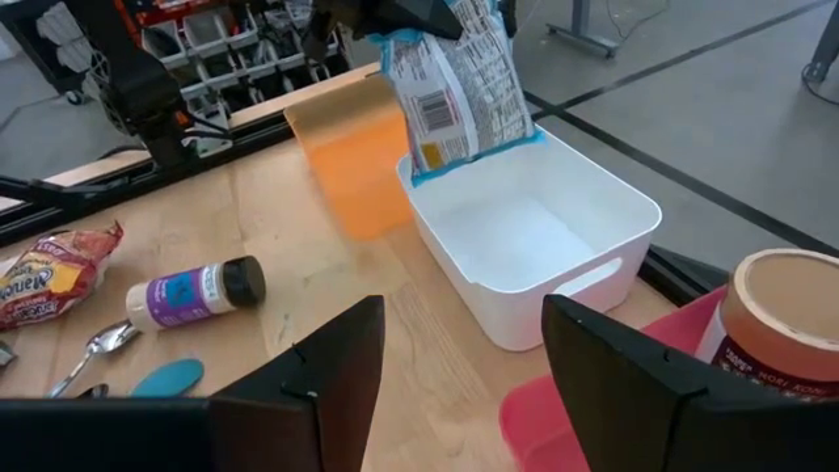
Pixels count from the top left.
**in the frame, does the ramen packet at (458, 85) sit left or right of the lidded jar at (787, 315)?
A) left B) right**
A)

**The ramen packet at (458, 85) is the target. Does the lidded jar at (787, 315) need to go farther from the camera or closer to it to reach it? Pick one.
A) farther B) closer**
A)

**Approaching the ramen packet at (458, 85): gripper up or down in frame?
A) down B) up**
B)

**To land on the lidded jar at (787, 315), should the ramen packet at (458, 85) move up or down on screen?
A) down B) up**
A)

